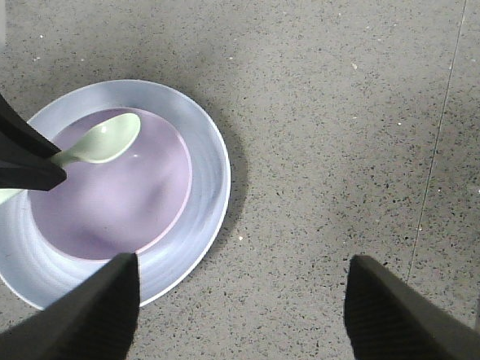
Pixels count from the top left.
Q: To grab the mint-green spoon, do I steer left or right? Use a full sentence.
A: To line up with the mint-green spoon, the gripper must shift left.
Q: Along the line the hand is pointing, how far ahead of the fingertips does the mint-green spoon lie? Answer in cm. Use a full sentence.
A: Measured along the approach axis, the fingertips are short of the mint-green spoon by 18.6 cm.
